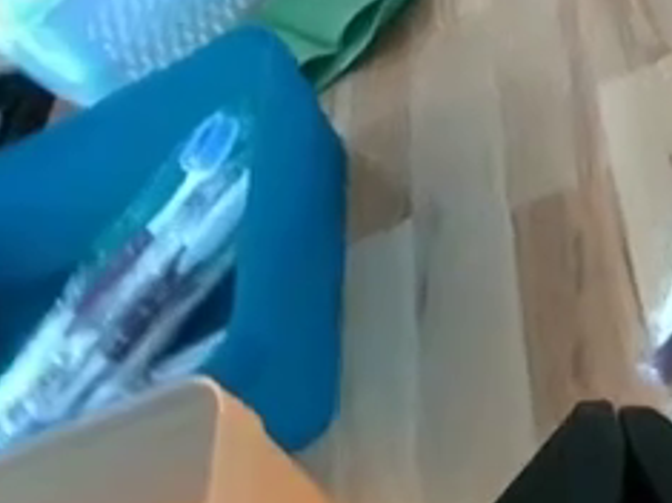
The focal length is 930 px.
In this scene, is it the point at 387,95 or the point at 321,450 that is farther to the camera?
the point at 387,95

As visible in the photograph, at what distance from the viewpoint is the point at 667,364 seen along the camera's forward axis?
0.902 ft

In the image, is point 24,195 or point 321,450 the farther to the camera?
point 24,195

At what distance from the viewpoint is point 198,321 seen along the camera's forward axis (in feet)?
1.387

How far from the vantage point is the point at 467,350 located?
1.084ft

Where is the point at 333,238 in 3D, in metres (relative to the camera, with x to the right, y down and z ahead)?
(0.001, -0.005, 0.398)

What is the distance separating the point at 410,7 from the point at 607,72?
149 millimetres

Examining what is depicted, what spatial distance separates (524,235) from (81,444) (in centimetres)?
17.0

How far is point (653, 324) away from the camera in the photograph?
288 millimetres

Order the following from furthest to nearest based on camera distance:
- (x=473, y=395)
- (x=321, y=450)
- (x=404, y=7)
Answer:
(x=404, y=7) → (x=321, y=450) → (x=473, y=395)

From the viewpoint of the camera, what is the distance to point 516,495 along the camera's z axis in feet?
0.253

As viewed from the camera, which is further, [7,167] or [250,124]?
[7,167]

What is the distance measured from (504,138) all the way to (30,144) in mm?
231

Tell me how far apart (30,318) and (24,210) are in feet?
0.182

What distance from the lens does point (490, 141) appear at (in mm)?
391

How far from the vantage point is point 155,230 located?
43.7 centimetres

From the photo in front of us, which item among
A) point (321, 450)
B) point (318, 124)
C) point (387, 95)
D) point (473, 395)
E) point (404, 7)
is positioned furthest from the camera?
point (404, 7)

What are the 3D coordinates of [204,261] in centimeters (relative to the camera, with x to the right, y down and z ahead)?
(-5.5, 0.5, 42.4)

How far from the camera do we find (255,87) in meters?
0.425

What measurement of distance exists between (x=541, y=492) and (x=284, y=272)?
0.270 metres

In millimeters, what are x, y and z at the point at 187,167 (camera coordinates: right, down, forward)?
(-63, -37, 436)

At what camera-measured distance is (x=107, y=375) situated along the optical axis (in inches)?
16.68

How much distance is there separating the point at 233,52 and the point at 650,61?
7.03 inches
